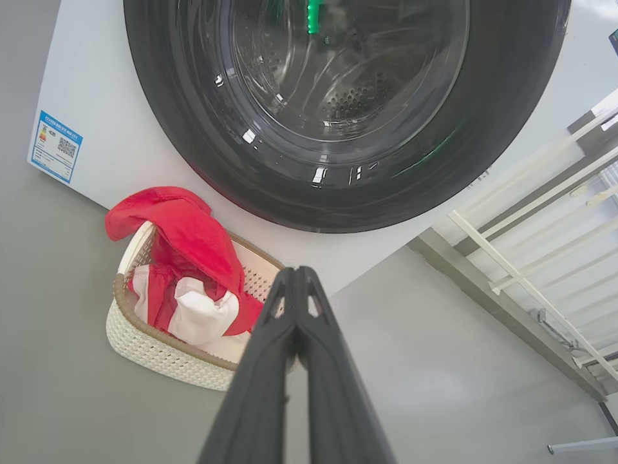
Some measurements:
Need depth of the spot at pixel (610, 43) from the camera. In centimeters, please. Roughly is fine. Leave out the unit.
37
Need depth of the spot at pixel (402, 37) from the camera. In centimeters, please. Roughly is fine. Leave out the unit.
40
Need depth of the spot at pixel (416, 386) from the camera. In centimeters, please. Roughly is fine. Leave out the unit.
90
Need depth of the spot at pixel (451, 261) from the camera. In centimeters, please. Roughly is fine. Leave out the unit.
166
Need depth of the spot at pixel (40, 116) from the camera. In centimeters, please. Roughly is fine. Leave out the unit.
46
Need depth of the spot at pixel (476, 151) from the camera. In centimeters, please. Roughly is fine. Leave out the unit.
41
